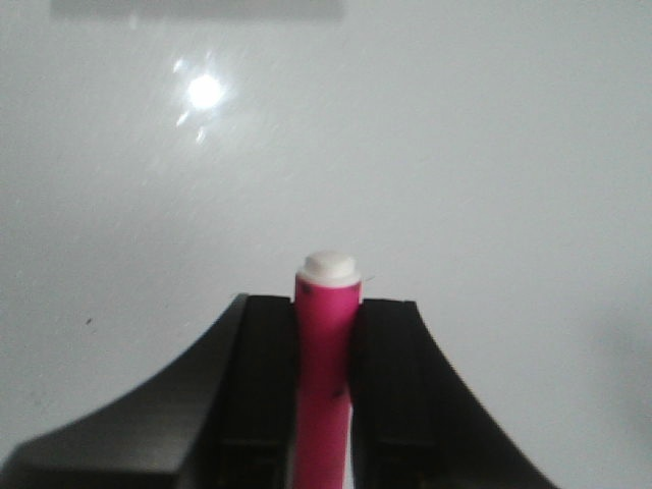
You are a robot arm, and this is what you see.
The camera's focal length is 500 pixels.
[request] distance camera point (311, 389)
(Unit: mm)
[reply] 113
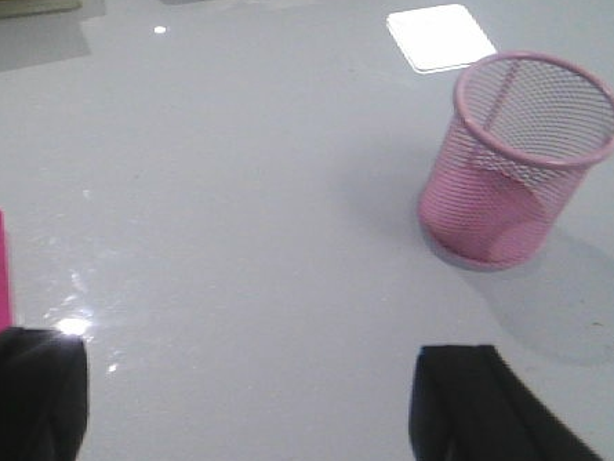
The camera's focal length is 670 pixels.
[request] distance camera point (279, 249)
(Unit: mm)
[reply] 414
